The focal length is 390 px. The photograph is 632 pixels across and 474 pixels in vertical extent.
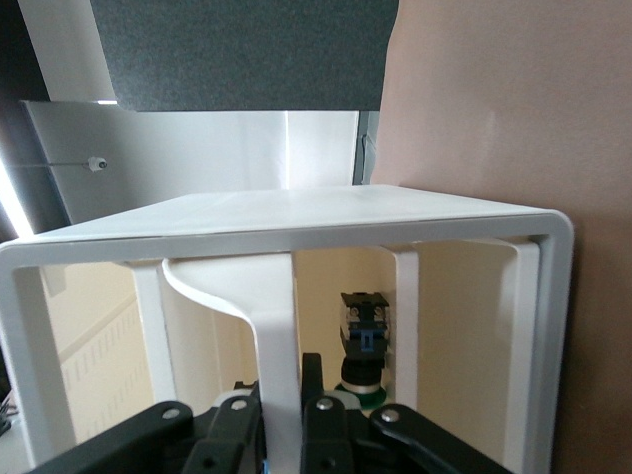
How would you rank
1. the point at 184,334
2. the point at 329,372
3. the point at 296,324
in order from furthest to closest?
1. the point at 329,372
2. the point at 184,334
3. the point at 296,324

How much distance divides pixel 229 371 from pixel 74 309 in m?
0.117

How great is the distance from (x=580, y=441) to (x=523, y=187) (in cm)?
15.3

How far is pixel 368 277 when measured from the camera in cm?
28.9

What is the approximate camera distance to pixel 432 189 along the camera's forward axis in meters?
0.412

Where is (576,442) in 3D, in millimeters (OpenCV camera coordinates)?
(145, 114, 211)

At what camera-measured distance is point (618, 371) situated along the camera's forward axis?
0.602 ft

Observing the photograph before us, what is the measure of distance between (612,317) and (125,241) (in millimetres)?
239

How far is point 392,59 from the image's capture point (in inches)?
21.31

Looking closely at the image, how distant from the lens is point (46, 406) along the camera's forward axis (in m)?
0.200

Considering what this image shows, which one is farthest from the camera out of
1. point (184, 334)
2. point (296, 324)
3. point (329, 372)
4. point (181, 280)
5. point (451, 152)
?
point (451, 152)

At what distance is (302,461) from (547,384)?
0.192 meters

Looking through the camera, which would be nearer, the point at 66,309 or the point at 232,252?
the point at 232,252

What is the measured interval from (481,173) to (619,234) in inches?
5.36

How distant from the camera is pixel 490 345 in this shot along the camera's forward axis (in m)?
0.252

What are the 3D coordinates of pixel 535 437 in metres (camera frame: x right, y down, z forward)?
(0.130, 0.118, 0.224)

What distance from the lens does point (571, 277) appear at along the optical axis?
214mm

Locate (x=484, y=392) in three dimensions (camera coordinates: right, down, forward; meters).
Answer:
(0.116, 0.107, 0.263)

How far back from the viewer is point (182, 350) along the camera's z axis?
8.42 inches

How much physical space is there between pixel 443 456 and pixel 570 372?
16.8cm

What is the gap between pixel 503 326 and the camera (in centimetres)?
23.5

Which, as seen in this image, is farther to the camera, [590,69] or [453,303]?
[453,303]

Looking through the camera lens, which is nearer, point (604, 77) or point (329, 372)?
point (604, 77)
